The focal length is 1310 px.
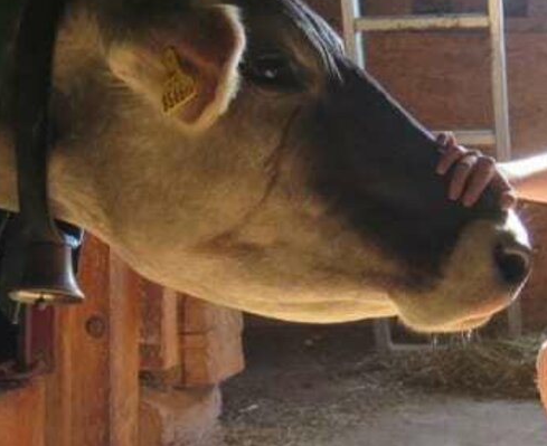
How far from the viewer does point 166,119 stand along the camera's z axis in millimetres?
1717

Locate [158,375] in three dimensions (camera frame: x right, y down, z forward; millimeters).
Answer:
(-298, 395, 3414)

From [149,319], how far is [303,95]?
1651mm

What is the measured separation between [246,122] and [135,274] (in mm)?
1528

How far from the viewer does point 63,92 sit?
1757 mm

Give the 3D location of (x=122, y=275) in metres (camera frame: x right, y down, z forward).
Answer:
(-0.36, 0.13, 3.16)

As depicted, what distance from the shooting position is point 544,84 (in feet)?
18.6

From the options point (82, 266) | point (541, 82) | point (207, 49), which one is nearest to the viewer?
point (207, 49)

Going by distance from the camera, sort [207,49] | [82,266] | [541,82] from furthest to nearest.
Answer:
[541,82], [82,266], [207,49]

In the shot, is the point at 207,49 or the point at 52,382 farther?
the point at 52,382

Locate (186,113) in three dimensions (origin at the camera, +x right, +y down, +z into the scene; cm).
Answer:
(-11, -14, 162)

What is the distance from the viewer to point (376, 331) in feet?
16.9

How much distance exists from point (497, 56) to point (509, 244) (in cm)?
331

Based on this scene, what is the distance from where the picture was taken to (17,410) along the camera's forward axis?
3001 mm

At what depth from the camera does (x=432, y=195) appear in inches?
69.5

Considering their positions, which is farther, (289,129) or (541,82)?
(541,82)

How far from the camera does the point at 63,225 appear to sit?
1.90 meters

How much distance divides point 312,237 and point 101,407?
4.98 ft

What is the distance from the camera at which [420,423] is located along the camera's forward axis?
423 cm

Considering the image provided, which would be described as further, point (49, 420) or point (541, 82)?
point (541, 82)

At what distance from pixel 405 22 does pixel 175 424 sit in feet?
7.35

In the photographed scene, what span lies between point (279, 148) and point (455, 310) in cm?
32

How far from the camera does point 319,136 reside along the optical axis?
176 centimetres
